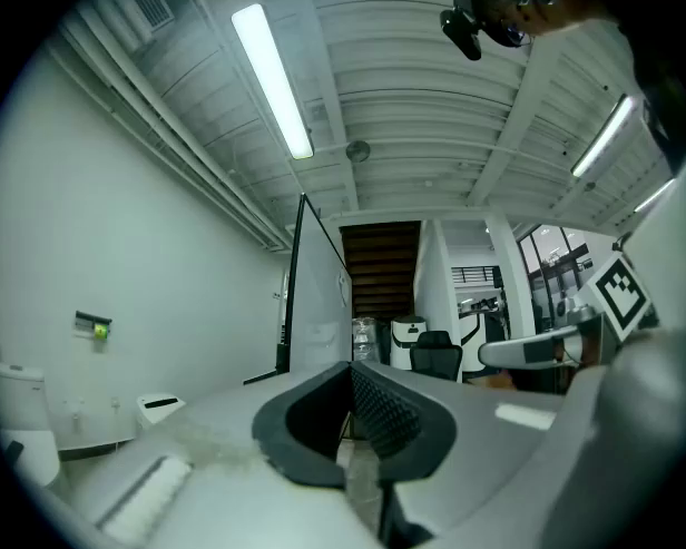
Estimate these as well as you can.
the surface at [226, 337] → the surface at [385, 204] length (m)	2.65
nearer to lens (the surface at [190, 196] / the surface at [490, 245])	surface at [190, 196]
the surface at [226, 337] depth value (m)	1.78
